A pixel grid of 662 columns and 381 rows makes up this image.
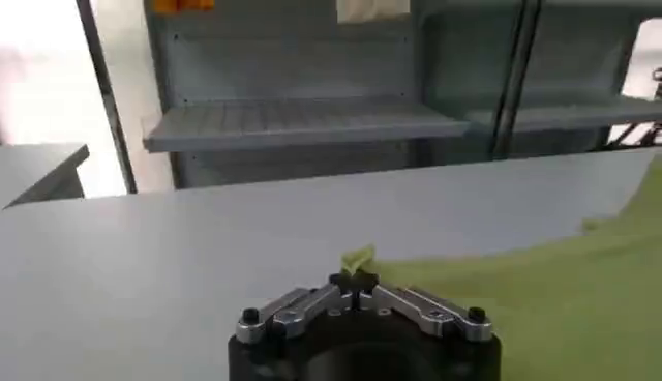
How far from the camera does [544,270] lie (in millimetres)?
286

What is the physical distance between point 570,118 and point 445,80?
42.8 cm

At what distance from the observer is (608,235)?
339 mm

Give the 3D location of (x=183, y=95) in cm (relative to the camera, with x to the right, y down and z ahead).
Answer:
(-49.5, -32.9, 113.3)

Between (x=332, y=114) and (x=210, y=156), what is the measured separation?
475mm

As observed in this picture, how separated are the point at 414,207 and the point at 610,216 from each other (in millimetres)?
222

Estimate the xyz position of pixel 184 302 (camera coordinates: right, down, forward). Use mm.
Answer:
(-110, 81, 255)

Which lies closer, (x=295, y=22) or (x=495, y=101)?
(x=495, y=101)

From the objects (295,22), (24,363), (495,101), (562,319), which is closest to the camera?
(24,363)

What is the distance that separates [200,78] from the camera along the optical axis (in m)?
1.12

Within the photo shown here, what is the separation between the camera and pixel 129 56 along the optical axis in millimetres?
1123

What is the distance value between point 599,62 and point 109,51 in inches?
76.53

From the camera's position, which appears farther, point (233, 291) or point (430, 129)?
point (430, 129)

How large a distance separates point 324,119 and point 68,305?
839 millimetres

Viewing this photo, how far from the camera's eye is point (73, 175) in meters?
0.56

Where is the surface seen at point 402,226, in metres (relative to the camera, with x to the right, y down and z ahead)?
(0.074, 0.033, 0.360)

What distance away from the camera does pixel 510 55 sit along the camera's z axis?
0.85 m

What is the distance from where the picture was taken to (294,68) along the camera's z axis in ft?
3.90

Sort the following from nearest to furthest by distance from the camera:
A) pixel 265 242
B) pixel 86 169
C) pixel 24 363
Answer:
pixel 24 363
pixel 265 242
pixel 86 169

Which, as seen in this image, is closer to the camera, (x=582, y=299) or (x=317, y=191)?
(x=582, y=299)

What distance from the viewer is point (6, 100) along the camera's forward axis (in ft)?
4.10

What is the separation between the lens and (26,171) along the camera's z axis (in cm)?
47.4

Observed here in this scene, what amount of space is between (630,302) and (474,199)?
0.620 ft
